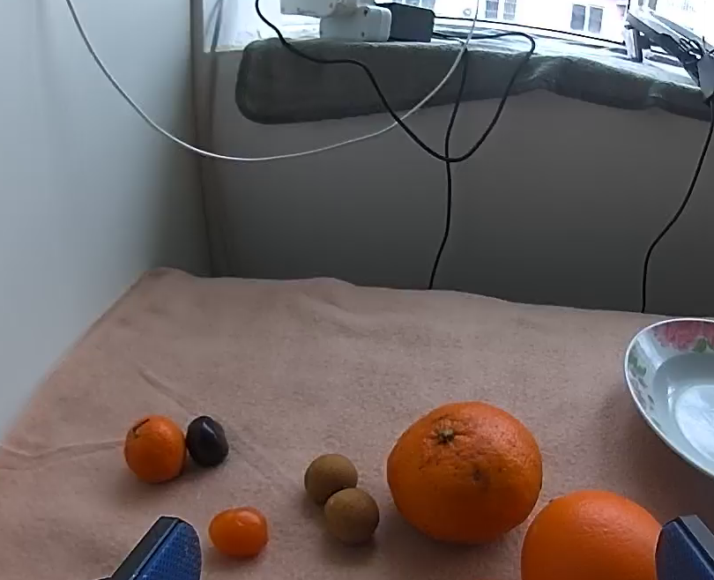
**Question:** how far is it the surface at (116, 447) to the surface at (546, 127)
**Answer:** I get 0.456 meters.

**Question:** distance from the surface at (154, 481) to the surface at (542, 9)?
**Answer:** approx 1.282 meters

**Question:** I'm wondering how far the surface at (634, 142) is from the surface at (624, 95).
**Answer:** That's roughly 0.049 meters.

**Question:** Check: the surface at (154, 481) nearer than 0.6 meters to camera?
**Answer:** Yes.

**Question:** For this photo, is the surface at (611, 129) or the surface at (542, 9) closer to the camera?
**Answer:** The surface at (611, 129) is closer.

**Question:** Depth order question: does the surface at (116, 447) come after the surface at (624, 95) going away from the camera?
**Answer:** No.

